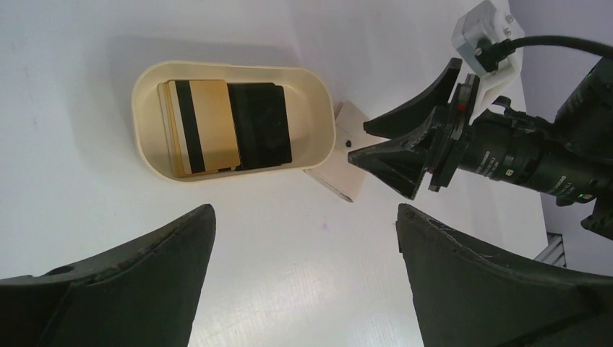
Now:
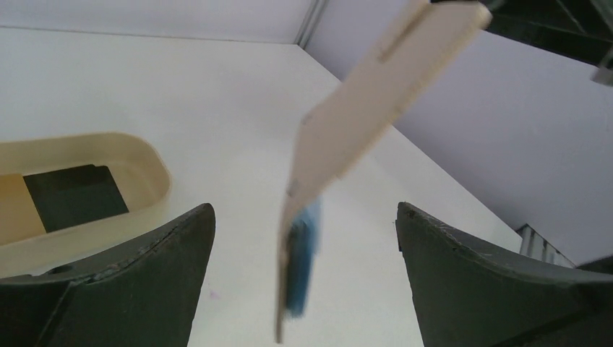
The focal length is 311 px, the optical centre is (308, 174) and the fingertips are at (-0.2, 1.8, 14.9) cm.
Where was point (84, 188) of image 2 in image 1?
[266, 110]
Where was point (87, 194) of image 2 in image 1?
[266, 117]
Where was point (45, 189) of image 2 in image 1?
[239, 103]
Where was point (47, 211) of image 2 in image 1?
[239, 124]
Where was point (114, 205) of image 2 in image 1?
[282, 134]
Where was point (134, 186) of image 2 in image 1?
[297, 112]
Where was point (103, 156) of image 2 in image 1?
[284, 79]
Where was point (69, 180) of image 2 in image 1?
[257, 99]
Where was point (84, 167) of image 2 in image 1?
[268, 84]
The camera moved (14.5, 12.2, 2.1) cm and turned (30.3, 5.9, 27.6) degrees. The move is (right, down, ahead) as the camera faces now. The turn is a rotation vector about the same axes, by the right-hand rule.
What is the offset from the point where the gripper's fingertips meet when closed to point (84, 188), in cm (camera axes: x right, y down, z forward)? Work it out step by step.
Same point in image 1: (266, 110)
Lens distortion: small
Corrected for the turn = (266, 110) rotated by (-30.3, -5.9, -27.6) degrees = (245, 311)
Disparity in x = 245 - 84 = 161 px
Pixels from centre = 245 - 308 = -63 px
Depth = (focal length * move right - pixels from centre * move ahead) / disparity = (311 * 14.5 - (-63) * 2.1) / 161 = (4509.5 - (-132.3)) / 161 = 4641.8 / 161 = 28.8 cm
Right of the camera: about -20.9 cm
Down from the camera: about 1.3 cm
From the fingertips = (right, down, depth) - fingertips = (-20.9, 1.3, 28.8) - (-0.2, 1.8, 14.9) = (-20.7, -0.5, 13.9) cm
Would closing now pinch that exact spot? no
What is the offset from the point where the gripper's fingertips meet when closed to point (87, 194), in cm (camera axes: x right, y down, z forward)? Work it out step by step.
Same point in image 1: (266, 117)
Lens distortion: small
Corrected for the turn = (266, 117) rotated by (-30.3, -5.9, -27.6) degrees = (248, 318)
Disparity in x = 248 - 87 = 161 px
Pixels from centre = 248 - 308 = -60 px
Depth = (focal length * move right - pixels from centre * move ahead) / disparity = (311 * 14.5 - (-60) * 2.1) / 161 = (4509.5 - (-126)) / 161 = 4635.5 / 161 = 28.8 cm
Right of the camera = (x - centre x) * depth / focal length = (87 - 308) * 28.8 / 311 = -20.5 cm
Down from the camera = (y - centre y) * depth / focal length = (194 - 174) * 28.8 / 311 = 1.9 cm
From the fingertips = (right, down, depth) - fingertips = (-20.5, 1.9, 28.8) - (-0.2, 1.8, 14.9) = (-20.3, 0.1, 13.9) cm
Would closing now pinch that exact spot? no
